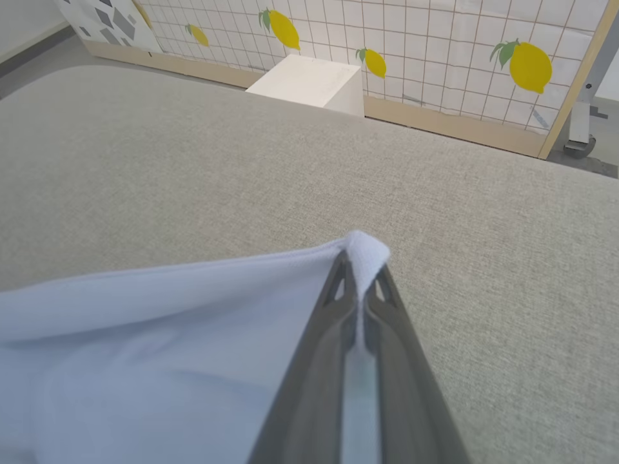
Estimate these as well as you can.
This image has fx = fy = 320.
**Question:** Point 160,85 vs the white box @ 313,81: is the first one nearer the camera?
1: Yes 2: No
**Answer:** 1

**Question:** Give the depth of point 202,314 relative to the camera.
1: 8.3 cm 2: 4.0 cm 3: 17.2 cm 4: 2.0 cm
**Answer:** 3

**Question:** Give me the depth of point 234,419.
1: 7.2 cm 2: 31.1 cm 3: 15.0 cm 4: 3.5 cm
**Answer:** 3

